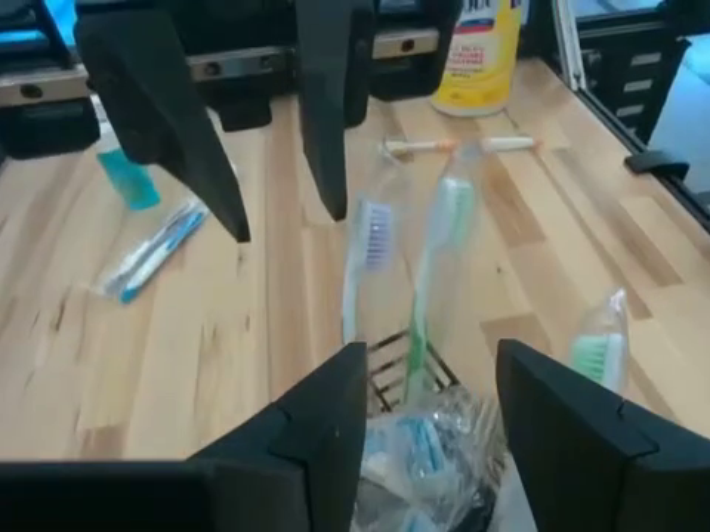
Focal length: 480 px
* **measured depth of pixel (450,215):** 7.8 inches.
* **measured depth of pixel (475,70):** 21.0 inches.
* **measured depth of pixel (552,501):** 3.0 inches.
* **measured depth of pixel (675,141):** 74.5 inches.
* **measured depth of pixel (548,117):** 22.2 inches.
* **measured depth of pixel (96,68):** 6.2 inches.
